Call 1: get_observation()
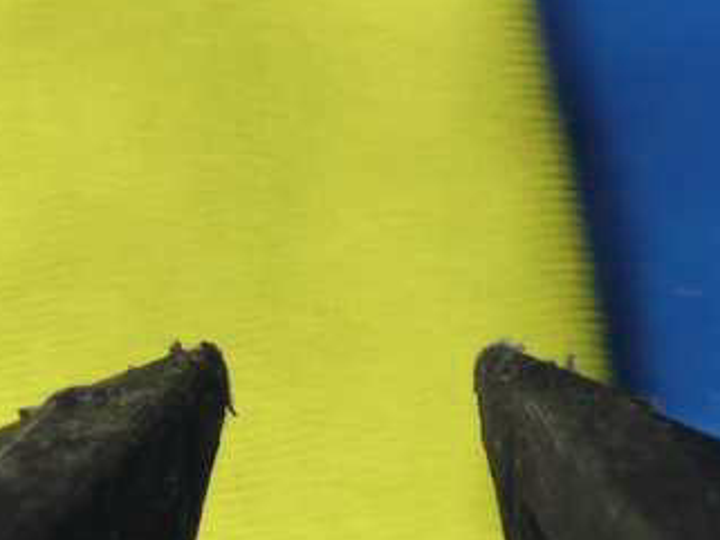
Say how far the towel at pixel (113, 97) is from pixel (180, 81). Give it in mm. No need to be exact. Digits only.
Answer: 11
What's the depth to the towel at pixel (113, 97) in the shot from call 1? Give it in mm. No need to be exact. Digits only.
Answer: 240
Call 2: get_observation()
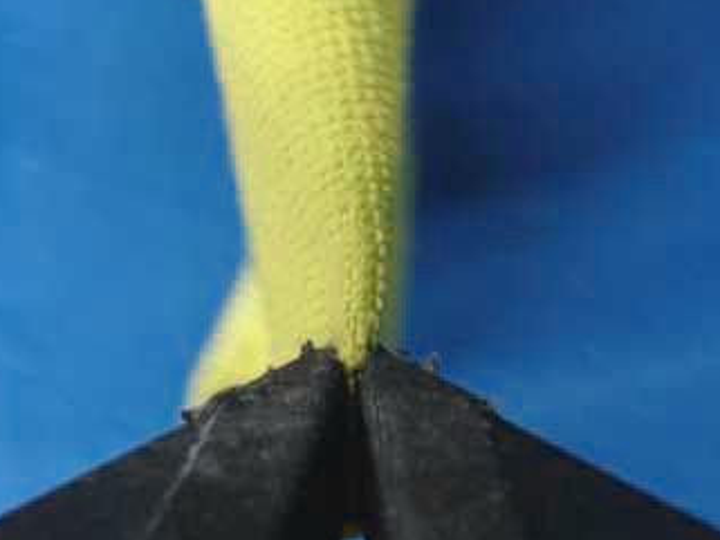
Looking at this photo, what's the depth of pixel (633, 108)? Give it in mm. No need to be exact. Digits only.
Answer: 317
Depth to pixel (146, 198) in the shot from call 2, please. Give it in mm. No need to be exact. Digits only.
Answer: 318
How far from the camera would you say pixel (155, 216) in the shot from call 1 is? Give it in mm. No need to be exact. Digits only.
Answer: 235
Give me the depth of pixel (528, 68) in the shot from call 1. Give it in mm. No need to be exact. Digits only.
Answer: 233
